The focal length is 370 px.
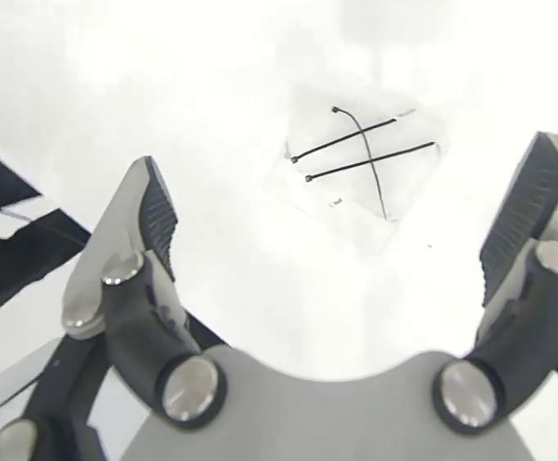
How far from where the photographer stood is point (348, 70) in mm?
226

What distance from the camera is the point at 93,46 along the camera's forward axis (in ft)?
0.988

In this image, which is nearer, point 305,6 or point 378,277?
point 305,6

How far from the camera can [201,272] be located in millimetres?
387

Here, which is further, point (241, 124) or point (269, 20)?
point (241, 124)

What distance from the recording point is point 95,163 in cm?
36.9

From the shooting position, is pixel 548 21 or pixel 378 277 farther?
pixel 378 277

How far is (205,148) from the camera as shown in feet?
1.016

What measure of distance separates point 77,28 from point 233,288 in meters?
0.268

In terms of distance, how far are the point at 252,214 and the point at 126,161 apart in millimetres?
130

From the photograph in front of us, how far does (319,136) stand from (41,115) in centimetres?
27.7

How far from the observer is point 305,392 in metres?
0.070

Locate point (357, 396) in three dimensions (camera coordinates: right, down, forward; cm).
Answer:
(1.4, 2.6, 6.9)

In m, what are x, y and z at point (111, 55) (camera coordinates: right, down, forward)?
(-0.140, -0.147, 0.300)

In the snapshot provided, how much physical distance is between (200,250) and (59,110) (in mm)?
184

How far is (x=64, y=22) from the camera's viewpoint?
0.986 feet

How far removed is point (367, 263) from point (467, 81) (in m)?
0.162

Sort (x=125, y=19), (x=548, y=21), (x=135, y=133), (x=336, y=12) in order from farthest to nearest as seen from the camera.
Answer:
1. (x=135, y=133)
2. (x=125, y=19)
3. (x=336, y=12)
4. (x=548, y=21)

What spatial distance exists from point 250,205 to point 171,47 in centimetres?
14.3

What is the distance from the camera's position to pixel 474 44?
18.5cm

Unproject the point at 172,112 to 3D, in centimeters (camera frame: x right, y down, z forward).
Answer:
(-8.8, -10.1, 30.4)

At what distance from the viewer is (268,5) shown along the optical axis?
0.736 ft

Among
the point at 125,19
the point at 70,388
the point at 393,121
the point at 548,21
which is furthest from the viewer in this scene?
the point at 125,19
